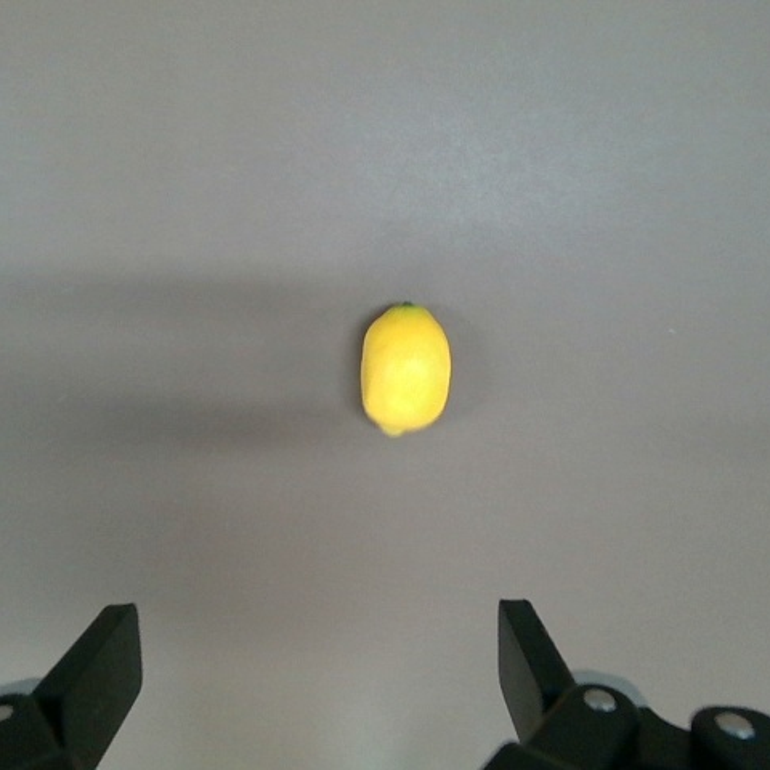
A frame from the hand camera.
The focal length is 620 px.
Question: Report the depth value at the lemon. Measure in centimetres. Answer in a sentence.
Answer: The camera is 39.9 centimetres from the lemon.

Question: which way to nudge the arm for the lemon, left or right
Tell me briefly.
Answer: Going by the photo, right.

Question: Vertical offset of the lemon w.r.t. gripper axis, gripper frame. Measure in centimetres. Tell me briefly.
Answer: 4.7 centimetres up.

